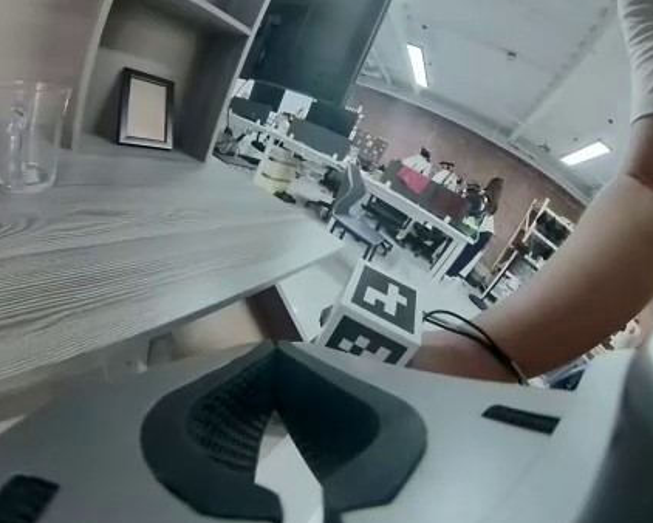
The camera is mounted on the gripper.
How far away from the viewer does the monitor at 325,30 sit? [centimetres]
63.0 cm.
hey which is further back, pixel 133,364 or pixel 73,277
Pixel 133,364.
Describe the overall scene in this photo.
The view is tilted and shows a grey wood-grain surface with a glass mug and a shelf holding a dark picture frame. A dark gripper is at the bottom, and a person's arm reaches in from the right near a cube with black and white markers. Behind them is an office with desks, chairs, a brick wall and ceiling lights.
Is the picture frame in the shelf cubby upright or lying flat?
Standing upright
I want to know how far pixel 235,265 is from the camera. [centimetres]
20.5 cm.
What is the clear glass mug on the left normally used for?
It is normally used for holding drinks.
